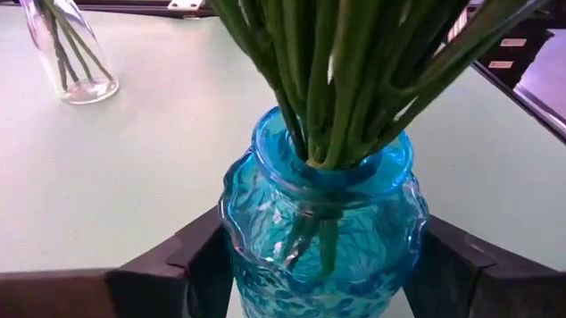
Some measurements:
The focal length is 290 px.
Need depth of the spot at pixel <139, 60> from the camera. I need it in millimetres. 372 millimetres
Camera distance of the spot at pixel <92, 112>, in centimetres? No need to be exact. 29 centimetres
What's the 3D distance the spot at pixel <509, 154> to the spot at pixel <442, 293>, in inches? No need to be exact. 10 inches
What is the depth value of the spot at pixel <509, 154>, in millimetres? 261 millimetres
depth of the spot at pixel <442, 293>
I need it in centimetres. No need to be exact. 7 centimetres
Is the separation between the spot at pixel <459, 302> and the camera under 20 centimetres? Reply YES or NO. YES
